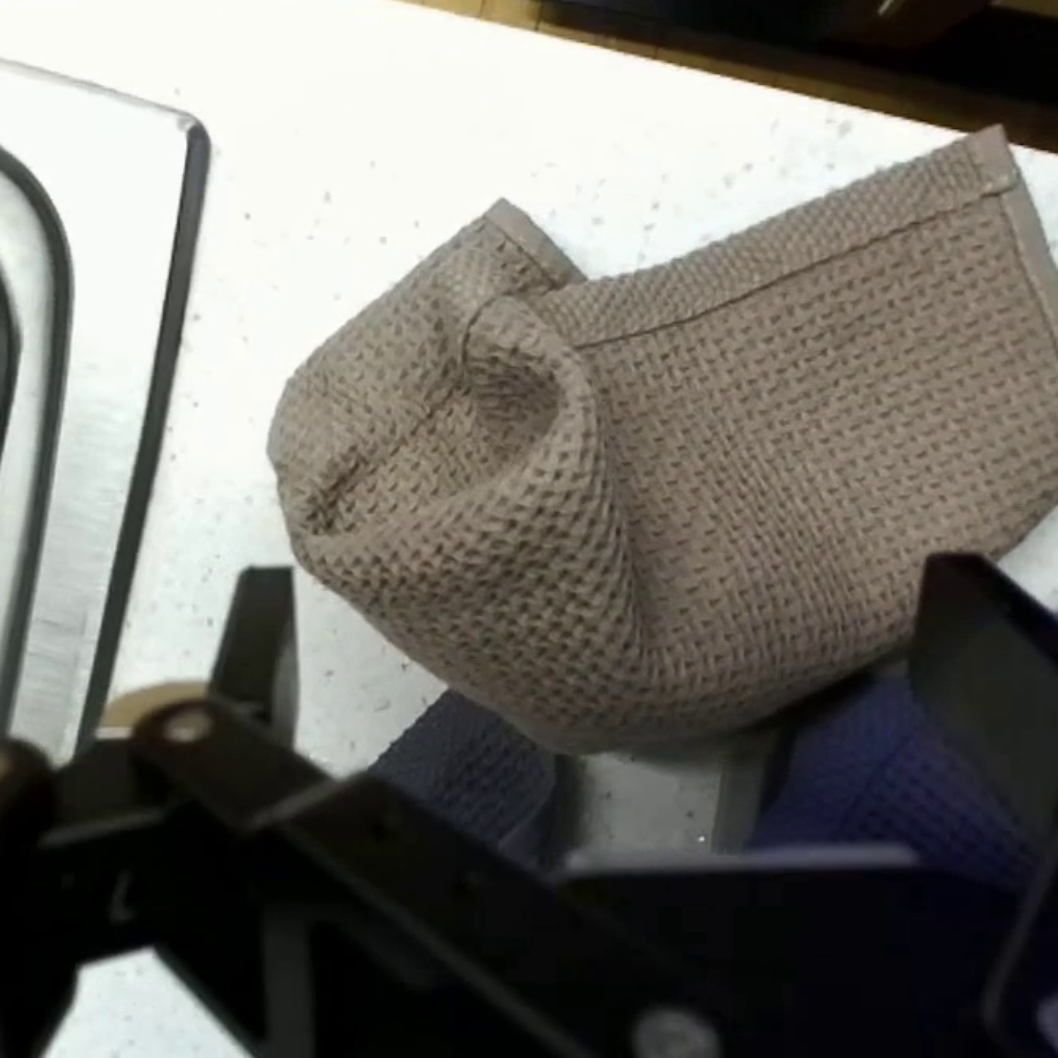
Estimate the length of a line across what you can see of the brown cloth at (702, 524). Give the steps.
Actual size ≈ 12.2 cm
Edge pixels: (664, 264), (733, 727)
Apparent size = sqrt((733 - 664)^2 + (727 - 264)^2) = 468 px
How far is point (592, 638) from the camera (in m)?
0.247
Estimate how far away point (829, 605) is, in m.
0.275
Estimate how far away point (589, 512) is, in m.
0.238
